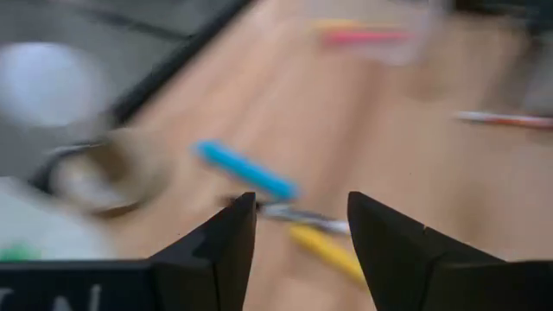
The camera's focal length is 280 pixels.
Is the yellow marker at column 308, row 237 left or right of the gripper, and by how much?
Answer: right by 1.5cm
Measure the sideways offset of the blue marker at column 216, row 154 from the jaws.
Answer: left by 7.7cm
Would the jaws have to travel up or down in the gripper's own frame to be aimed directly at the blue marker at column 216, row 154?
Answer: down
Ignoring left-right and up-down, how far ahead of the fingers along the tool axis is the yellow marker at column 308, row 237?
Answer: 10.8cm
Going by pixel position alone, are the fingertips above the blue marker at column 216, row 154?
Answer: no
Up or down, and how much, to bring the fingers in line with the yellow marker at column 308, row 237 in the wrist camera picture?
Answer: down by 9.2cm
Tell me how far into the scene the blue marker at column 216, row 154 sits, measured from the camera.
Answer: 29.6cm
